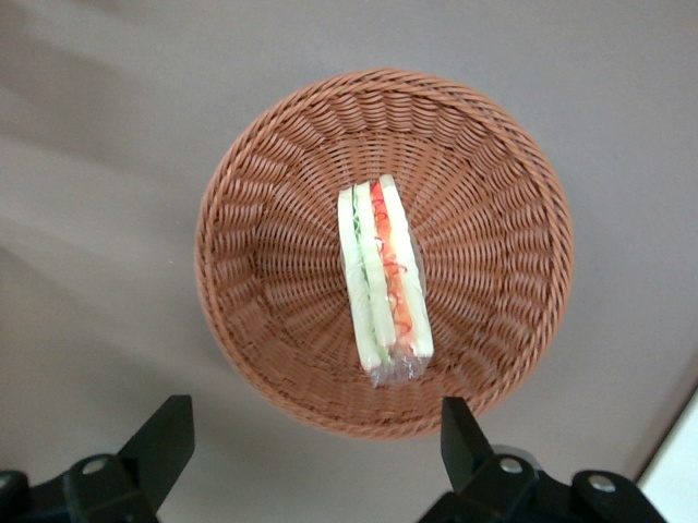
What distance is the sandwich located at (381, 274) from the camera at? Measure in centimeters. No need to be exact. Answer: 29
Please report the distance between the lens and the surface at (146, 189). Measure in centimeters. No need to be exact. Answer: 38
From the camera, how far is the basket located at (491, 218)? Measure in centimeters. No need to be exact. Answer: 35
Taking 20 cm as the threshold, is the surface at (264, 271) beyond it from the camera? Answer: yes
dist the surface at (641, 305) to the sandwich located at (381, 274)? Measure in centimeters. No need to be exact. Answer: 26
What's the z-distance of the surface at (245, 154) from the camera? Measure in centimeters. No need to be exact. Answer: 32
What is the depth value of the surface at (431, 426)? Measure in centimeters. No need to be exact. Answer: 35
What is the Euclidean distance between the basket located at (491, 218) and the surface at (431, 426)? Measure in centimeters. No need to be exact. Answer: 18
